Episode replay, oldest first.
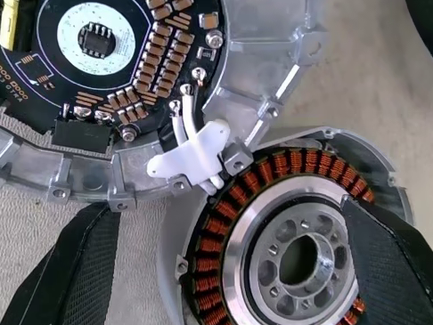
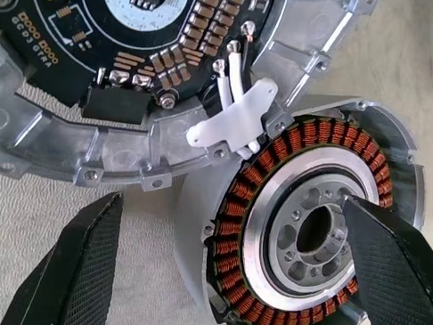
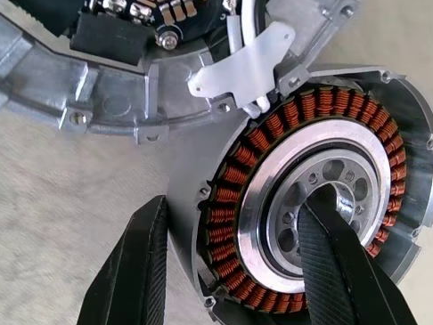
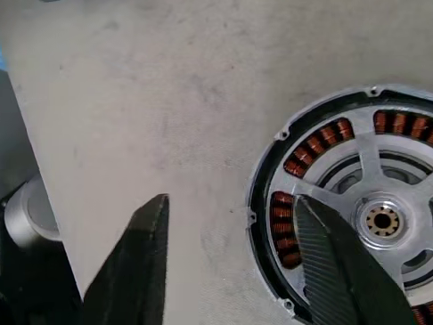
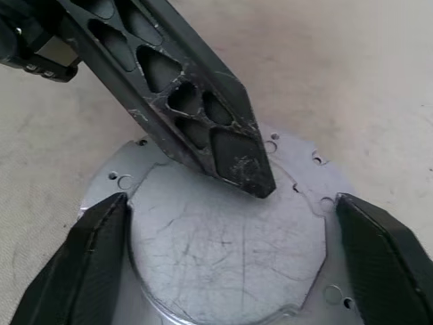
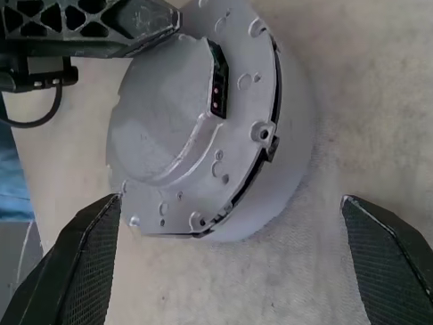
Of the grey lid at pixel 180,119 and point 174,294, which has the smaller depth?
The grey lid at pixel 180,119
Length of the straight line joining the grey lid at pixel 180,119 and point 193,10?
2.0 inches
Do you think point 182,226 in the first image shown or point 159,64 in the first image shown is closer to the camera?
Point 159,64 in the first image shown
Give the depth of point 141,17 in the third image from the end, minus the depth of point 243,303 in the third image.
3.4 inches
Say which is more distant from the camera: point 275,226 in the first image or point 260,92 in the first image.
Point 275,226 in the first image
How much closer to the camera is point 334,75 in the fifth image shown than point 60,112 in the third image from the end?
1.4 inches
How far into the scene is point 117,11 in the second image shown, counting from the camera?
2.9 inches
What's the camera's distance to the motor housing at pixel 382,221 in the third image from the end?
4.6 inches
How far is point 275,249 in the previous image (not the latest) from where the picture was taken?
3.8 inches
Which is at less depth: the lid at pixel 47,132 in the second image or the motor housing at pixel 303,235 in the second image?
The lid
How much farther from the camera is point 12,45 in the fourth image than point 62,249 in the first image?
6.4 inches
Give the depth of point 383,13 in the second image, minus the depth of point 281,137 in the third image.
1.9 inches
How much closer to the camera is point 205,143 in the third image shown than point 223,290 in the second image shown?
0.8 inches
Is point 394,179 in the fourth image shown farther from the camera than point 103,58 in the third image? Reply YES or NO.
YES
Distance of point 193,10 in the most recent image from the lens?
5.1 inches
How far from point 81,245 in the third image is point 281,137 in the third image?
2.9 inches
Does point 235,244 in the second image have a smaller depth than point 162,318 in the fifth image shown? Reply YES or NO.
NO
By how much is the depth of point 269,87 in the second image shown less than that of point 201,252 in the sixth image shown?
2.4 inches
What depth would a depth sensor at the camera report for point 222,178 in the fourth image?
6.8 inches
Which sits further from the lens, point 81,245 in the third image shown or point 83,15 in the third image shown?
Point 81,245 in the third image shown
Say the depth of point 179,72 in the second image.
3.3 inches
